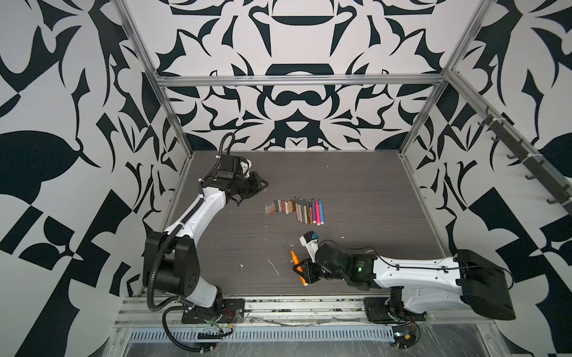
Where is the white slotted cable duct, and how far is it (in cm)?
(175, 334), 71.3 cm
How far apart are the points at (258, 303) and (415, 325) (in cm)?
51.2
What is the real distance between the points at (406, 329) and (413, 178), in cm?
71.5
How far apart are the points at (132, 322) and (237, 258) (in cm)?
37.6
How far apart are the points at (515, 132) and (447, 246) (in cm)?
51.3
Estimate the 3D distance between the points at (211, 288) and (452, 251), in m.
0.937
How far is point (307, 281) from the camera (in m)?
0.664
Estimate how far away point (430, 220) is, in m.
1.025
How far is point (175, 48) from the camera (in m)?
0.869
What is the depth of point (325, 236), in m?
0.947
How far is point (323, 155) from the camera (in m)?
1.266
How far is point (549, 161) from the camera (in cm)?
57.8
